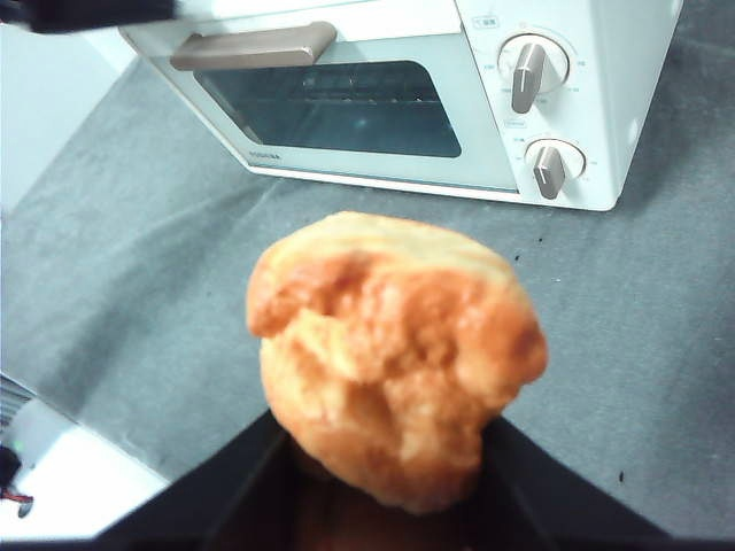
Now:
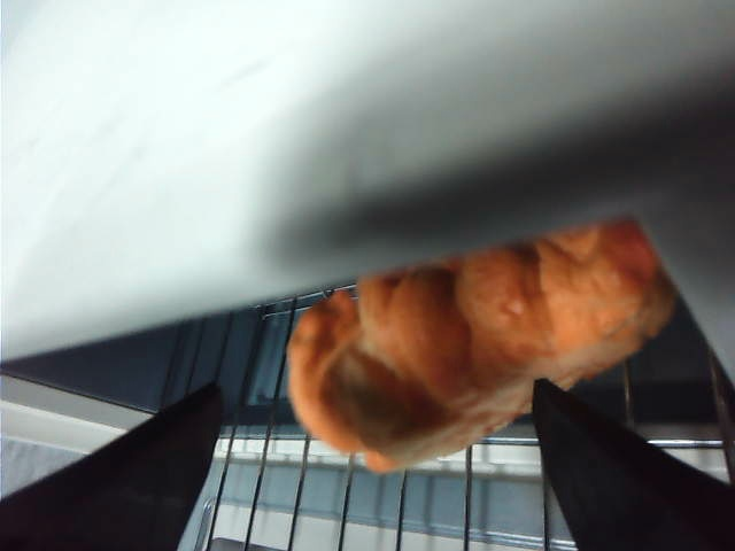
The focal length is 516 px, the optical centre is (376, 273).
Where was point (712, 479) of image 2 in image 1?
on the gripper
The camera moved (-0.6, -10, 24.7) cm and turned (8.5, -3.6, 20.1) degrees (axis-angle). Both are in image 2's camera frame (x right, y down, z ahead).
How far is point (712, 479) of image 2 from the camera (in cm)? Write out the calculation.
In image 1: it moves with the camera, so can't triangulate
Depth: about 7.9 cm
